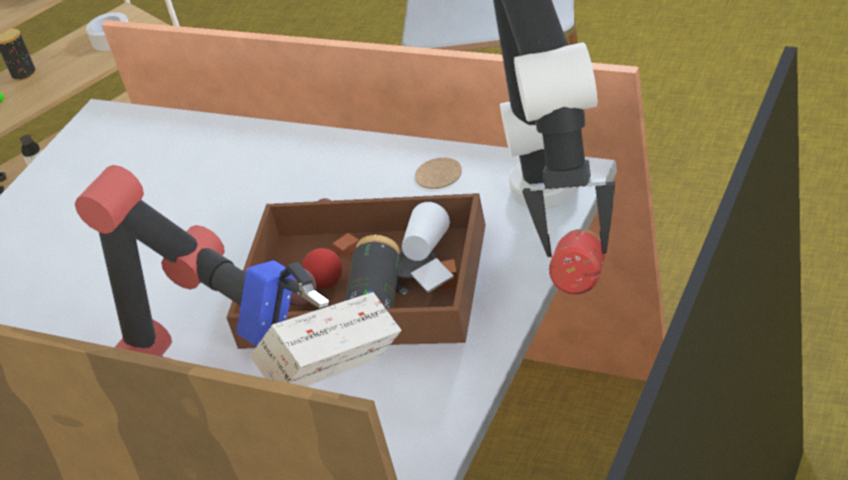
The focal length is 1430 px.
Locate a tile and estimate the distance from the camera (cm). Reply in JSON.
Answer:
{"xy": [432, 275], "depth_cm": 244.0}

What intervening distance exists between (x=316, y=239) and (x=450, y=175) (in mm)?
286

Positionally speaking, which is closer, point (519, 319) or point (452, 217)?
point (519, 319)

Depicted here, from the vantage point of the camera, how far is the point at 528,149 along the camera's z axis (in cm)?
251.5

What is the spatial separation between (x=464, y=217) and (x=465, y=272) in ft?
0.676

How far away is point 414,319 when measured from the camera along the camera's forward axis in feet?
7.677

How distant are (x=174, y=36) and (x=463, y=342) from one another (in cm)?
113.8

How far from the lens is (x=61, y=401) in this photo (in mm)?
2125

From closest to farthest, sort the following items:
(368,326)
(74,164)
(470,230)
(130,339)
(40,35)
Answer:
(368,326) < (130,339) < (470,230) < (74,164) < (40,35)

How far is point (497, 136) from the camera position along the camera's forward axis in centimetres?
290.9

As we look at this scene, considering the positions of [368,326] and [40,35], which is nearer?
[368,326]

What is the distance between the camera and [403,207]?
2.569 m

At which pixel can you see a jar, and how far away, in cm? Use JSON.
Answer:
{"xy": [374, 269], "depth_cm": 240.0}

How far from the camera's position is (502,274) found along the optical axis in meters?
2.471

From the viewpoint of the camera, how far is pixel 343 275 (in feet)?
8.338

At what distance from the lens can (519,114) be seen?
248.0 cm

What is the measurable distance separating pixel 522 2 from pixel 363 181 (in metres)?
0.696

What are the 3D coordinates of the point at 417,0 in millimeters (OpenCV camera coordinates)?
(-17, -633, 3767)

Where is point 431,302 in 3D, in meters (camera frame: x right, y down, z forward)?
(0.013, 0.107, 2.445)
